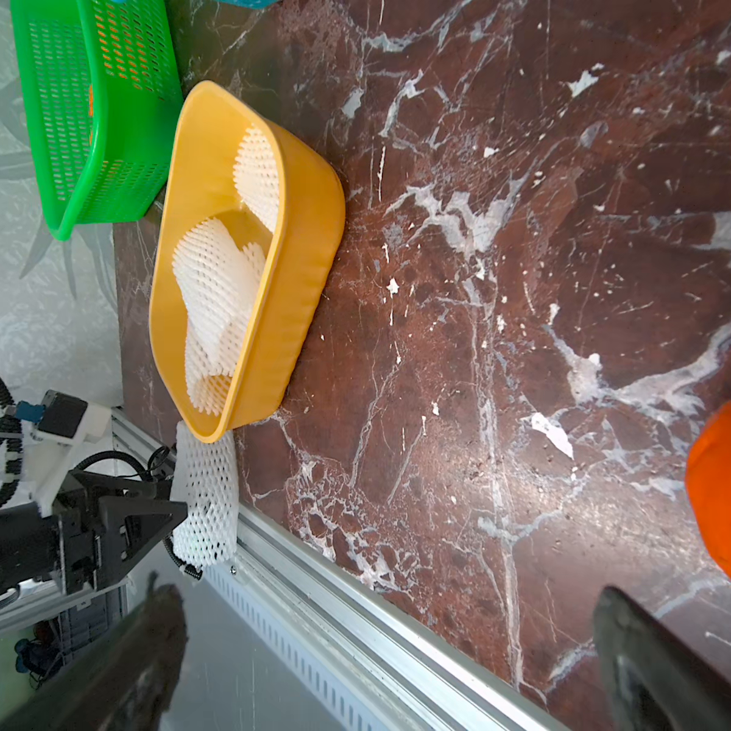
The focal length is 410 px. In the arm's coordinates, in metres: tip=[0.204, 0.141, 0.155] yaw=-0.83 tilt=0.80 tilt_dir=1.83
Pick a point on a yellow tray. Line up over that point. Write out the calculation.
Yellow tray: at (217, 117)
Going straight down, the gripper lands at: (589, 447)
Error right in the image ≈ -0.254 m
Error up in the image ≈ 0.195 m
Image right, in the arm's axes = (cos(yaw), sin(yaw)) = (cos(-0.83), sin(-0.83)) = (0.675, -0.738)
Image up, in the arm's axes = (-sin(yaw), cos(yaw)) = (0.738, 0.675)
Move = error right × image right + error up × image up = -0.254 × (0.675, -0.738) + 0.195 × (0.738, 0.675) = (-0.028, 0.319) m
New position = tip + move = (0.204, 0.141) + (-0.028, 0.319) = (0.176, 0.460) m
Distance to move = √((-0.028)² + 0.319²) = 0.320 m
Lined up already (within 0.02 m)? 0.320 ≥ 0.02, so no
